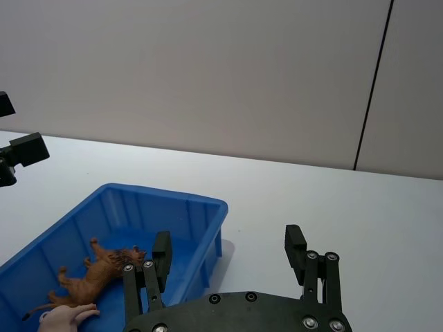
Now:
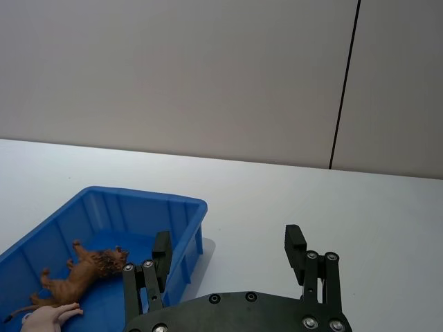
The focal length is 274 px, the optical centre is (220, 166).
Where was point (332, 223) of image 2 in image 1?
[358, 228]
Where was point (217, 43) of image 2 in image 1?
[239, 37]
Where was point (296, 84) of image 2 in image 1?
[321, 80]
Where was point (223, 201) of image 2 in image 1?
[242, 201]
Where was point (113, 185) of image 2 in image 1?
[131, 182]
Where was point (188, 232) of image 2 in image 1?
[209, 234]
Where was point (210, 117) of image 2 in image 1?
[229, 115]
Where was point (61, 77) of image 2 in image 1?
[81, 72]
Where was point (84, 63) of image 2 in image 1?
[104, 58]
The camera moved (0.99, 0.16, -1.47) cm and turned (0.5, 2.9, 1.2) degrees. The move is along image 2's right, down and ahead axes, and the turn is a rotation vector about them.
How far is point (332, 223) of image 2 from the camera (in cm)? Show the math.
Match in image 1: (358, 228)
Lens distortion: small
Without the rotation = (358, 228) rotated by (-0.5, -2.9, -1.2) degrees = (343, 226)
Parallax in x = 343 − 332 = 11 px
Pixels from centre = 343 − 220 = 123 px
Depth = (focal length × move right − pixels from centre × move ahead) / parallax = (274 × 0.99 − 123 × (-1.47)) / 11 = (271.26 − (-180.81)) / 11 = 452.07 / 11 = 41.1 cm
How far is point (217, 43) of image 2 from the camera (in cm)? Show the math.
Match in image 1: (239, 37)
Lens distortion: small
Without the rotation = (239, 37) rotated by (-0.5, -2.9, -1.2) degrees = (222, 40)
Parallax in x = 222 − 217 = 5 px, too small to triangulate
Estimated depth ≈ 48.3 cm
